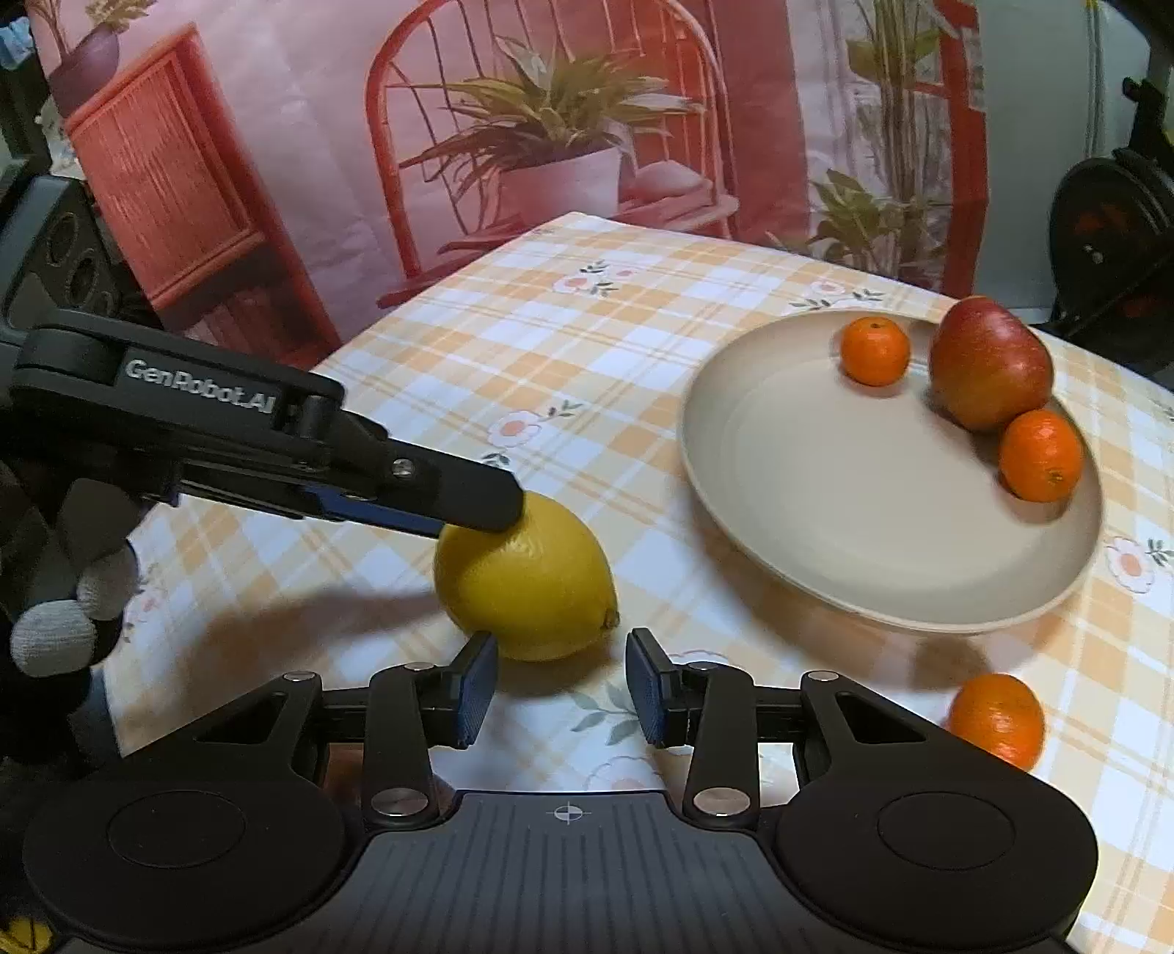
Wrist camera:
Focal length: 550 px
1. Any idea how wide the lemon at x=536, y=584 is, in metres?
roughly 0.052 m
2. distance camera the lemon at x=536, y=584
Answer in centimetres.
roughly 15.8 cm
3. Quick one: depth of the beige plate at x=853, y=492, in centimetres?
roughly 20.6 cm
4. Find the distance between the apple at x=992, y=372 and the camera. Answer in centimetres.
roughly 17.3 cm
